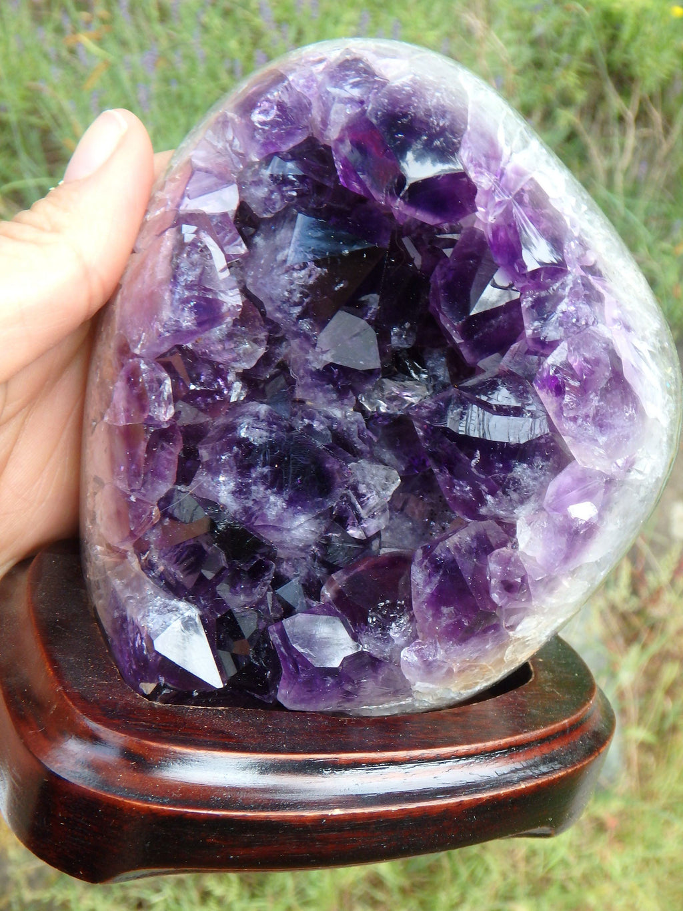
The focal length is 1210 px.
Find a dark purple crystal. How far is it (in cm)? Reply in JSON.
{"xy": [354, 398], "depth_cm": 23.5}
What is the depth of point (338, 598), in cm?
23.8
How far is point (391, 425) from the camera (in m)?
0.244
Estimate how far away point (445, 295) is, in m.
0.222
